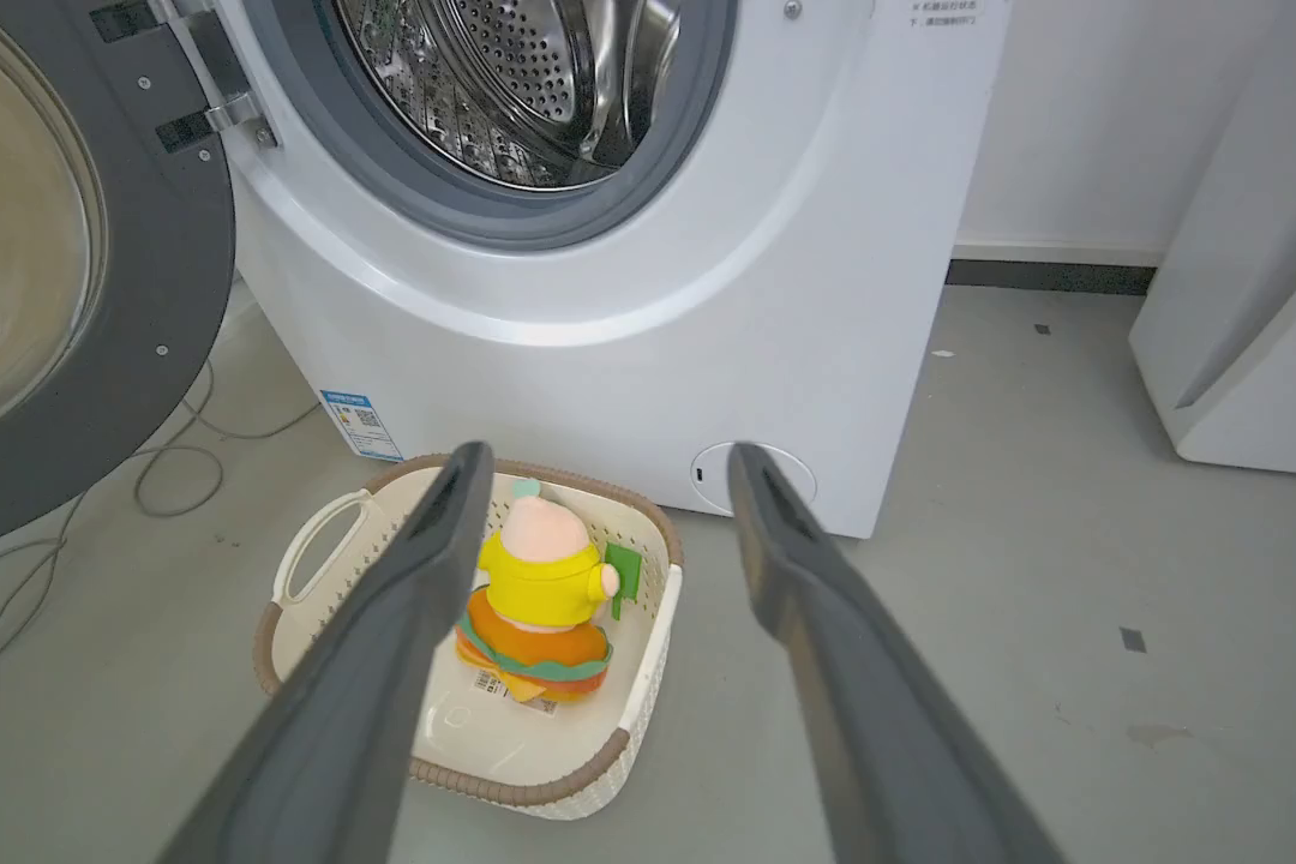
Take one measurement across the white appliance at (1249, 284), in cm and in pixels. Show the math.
Actual size ≈ 36.0 cm
Edges: (1249, 79), (1249, 466)
Apparent size = 466 − 79 = 387 px
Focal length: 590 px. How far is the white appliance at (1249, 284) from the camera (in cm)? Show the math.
Depth = focal length × actual size / apparent size = 590 × 36.0 / 387 = 54.9 cm
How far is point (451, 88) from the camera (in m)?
0.727
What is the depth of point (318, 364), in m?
0.638
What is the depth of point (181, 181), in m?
0.424
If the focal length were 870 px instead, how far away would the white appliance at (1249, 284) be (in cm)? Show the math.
Depth = focal length × actual size / apparent size = 870 × 36.0 / 387 = 80.9 cm
